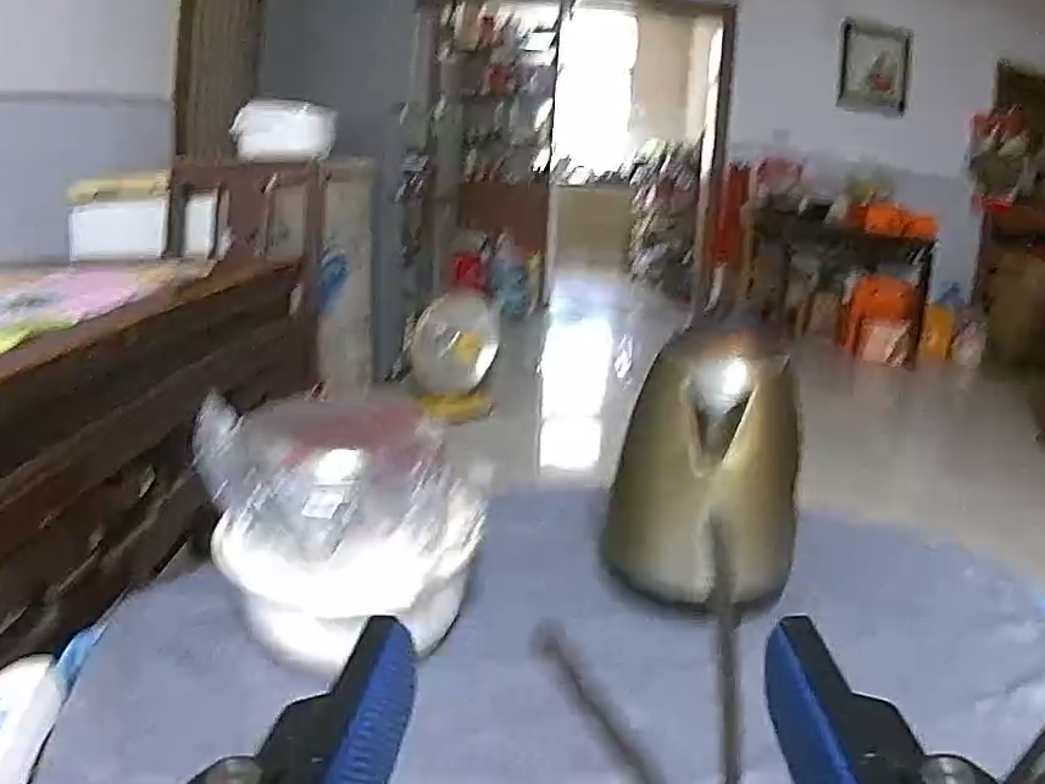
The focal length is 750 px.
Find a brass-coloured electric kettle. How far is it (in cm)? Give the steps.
Position in the image: (710, 452)
Endpoints: (694, 604), (712, 323)
Apparent size = √((712 - 694)² + (604 - 323)²) = 282 px
Physical size ≈ 20.7 cm
Depth = focal length · physical size / apparent size = 750 · 20.7 / 282 = 55.1 cm
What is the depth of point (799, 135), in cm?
421.6
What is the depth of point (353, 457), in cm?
42.6
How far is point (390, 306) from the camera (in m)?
2.74
